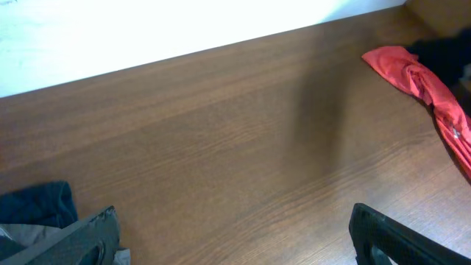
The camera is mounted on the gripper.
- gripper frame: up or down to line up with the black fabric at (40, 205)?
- You'd move down.
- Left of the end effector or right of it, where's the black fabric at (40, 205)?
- Left for the black fabric at (40, 205).
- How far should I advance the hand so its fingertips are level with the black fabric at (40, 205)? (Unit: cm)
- 19 cm or so.
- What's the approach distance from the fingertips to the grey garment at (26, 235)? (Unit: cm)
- 15 cm along the approach axis.
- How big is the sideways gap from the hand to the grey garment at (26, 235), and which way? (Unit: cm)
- Around 28 cm to the left.
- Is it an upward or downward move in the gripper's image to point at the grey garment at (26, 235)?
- Direction: down.
